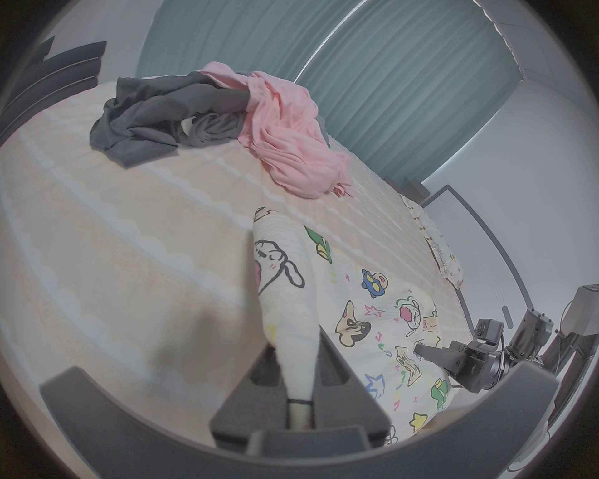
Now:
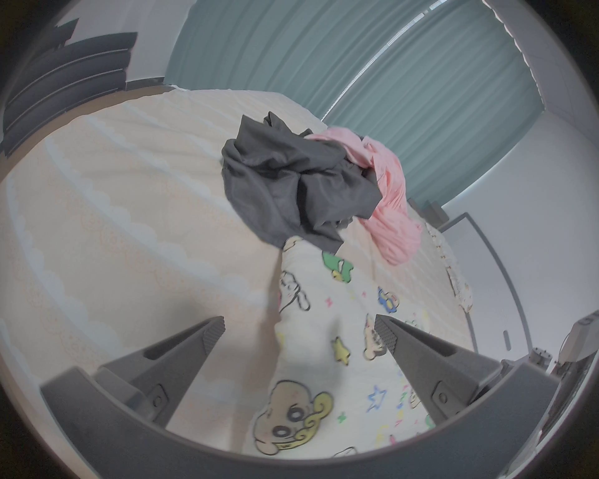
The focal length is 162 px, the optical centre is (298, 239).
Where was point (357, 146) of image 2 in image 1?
[226, 72]
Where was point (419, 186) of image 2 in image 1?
[394, 162]
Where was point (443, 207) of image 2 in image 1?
[423, 182]
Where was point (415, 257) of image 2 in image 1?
[363, 208]
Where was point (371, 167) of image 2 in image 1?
[245, 88]
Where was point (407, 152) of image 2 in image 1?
[376, 126]
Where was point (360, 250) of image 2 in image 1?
[220, 166]
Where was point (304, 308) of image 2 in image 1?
moved
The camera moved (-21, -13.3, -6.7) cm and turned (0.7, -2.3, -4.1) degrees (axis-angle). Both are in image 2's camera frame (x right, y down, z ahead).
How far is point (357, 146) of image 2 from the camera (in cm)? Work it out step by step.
Match in image 1: (226, 72)
Lens distortion: too large to triangulate
Estimated depth ≈ 26.1 cm
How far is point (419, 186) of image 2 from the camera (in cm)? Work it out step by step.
Match in image 1: (394, 162)
Lens distortion: too large to triangulate
Estimated depth ≈ 146.3 cm
